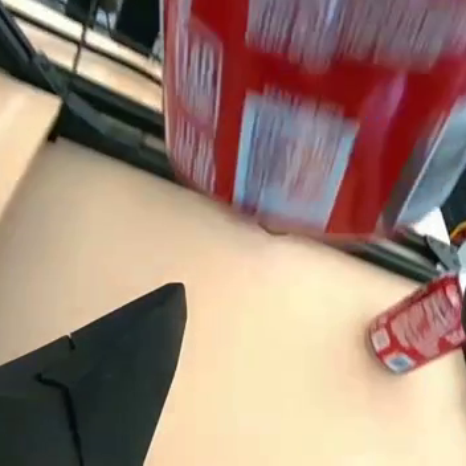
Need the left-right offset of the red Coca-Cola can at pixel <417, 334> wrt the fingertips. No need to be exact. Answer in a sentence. In the left-right direction, the red Coca-Cola can at pixel <417, 334> is displaced from the claw by 11 centimetres right.
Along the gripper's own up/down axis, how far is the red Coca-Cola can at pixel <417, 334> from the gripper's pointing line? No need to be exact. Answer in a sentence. Looking through the wrist camera, the vertical separation between the gripper's forward line and the red Coca-Cola can at pixel <417, 334> is 17 centimetres down.
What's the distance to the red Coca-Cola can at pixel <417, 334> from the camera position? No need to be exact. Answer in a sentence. The camera sees the red Coca-Cola can at pixel <417, 334> at a depth of 40 centimetres.
